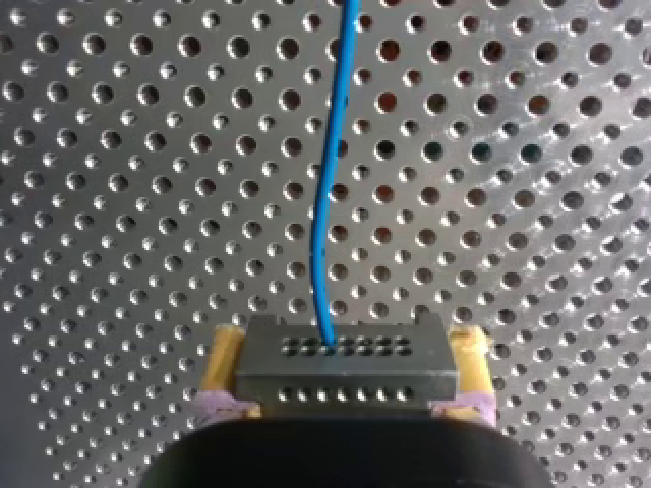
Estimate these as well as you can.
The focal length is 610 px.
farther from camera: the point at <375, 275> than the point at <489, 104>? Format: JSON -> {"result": true}
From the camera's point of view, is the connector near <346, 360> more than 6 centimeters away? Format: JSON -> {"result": true}
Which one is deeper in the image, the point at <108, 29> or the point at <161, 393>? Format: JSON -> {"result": "point at <161, 393>"}
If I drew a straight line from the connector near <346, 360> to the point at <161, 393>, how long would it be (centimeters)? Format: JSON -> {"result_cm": 24.7}
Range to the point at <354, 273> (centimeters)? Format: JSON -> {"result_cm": 28.7}
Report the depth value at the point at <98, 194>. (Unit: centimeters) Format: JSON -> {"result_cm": 28.5}
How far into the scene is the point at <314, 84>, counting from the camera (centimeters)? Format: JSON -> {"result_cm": 25.1}
